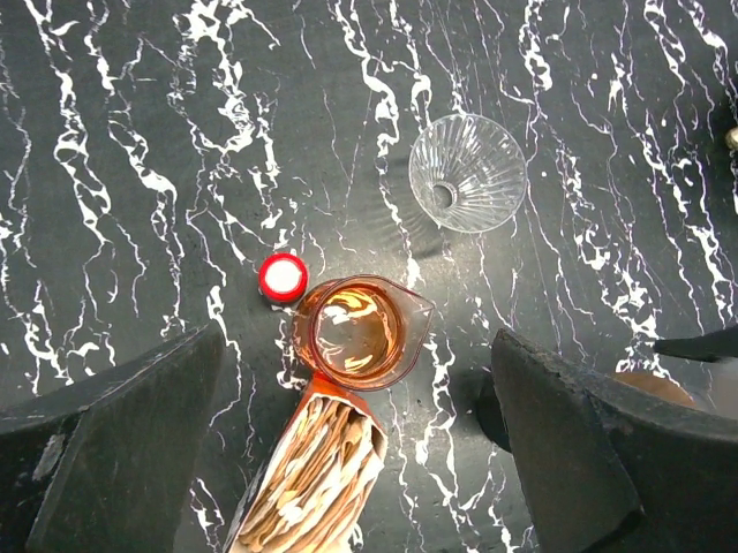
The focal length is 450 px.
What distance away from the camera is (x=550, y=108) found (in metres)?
0.458

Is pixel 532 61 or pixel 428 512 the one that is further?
pixel 532 61

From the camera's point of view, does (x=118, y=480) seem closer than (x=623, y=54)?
Yes

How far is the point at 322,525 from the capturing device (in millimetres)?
264

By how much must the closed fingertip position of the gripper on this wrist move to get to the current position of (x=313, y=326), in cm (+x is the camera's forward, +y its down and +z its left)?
(15.1, 1.2, 3.0)

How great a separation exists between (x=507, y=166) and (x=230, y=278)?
255 millimetres

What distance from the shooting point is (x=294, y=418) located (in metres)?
0.272

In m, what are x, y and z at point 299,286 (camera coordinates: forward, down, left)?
(0.327, 0.005, 0.044)

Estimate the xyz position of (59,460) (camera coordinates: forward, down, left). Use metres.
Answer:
(0.070, 0.028, 0.047)

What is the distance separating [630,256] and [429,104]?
254 mm

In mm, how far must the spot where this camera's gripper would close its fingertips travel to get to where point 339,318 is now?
256

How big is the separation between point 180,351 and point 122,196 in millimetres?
327

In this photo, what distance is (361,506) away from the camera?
0.262m

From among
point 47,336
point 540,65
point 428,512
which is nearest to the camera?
point 47,336

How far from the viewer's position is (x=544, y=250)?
1.448 feet

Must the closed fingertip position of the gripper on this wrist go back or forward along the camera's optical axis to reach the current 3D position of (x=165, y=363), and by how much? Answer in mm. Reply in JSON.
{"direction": "back", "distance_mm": 42}

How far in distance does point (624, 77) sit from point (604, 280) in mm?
220

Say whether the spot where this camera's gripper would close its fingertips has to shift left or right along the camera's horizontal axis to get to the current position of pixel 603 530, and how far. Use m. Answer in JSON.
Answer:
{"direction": "right", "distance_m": 0.045}

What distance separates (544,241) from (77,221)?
425 millimetres

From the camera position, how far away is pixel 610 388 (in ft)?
0.301

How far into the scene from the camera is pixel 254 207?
0.403m

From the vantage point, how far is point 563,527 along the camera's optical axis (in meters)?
0.095

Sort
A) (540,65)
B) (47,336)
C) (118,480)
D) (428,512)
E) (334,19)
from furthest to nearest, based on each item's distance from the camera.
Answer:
(540,65), (334,19), (428,512), (47,336), (118,480)

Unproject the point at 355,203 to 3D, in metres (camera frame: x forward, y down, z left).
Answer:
(0.417, -0.070, 0.004)

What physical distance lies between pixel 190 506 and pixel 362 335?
201 mm

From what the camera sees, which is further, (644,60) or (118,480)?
(644,60)

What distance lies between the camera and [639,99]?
475 millimetres
